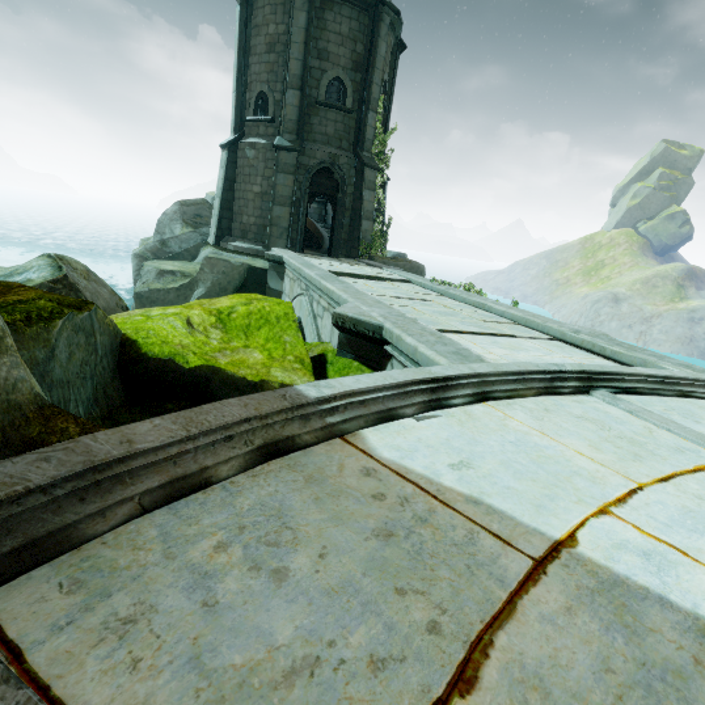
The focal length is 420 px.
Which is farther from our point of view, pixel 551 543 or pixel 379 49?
pixel 379 49

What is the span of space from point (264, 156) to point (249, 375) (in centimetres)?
1497

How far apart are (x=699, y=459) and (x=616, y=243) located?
225 feet

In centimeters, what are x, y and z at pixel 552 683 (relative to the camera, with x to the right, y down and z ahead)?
(60, 99, 123)

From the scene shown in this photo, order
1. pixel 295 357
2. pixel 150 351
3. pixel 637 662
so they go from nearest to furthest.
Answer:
pixel 637 662
pixel 150 351
pixel 295 357

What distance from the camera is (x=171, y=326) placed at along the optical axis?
498 cm

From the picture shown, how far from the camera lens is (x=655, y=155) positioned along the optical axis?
6174 cm

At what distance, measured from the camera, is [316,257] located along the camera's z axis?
54.2 ft

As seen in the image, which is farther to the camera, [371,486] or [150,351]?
[150,351]

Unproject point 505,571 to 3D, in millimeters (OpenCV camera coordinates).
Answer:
(610, 876, 1646)

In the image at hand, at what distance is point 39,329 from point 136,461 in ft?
5.90

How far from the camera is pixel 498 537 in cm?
184

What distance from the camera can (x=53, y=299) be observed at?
361cm

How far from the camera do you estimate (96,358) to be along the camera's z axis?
12.3 feet

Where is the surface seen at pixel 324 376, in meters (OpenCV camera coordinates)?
(-0.38, 0.34, 5.80)

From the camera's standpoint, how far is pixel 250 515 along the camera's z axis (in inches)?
70.0

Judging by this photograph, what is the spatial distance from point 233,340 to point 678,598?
4995mm

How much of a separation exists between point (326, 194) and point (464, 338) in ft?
43.3

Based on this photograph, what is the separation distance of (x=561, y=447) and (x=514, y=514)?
104 centimetres

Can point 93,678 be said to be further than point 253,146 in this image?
No

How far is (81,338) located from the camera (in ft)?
11.6

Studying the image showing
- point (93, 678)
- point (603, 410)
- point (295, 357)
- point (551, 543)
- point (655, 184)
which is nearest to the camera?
point (93, 678)

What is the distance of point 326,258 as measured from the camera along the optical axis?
16678 mm
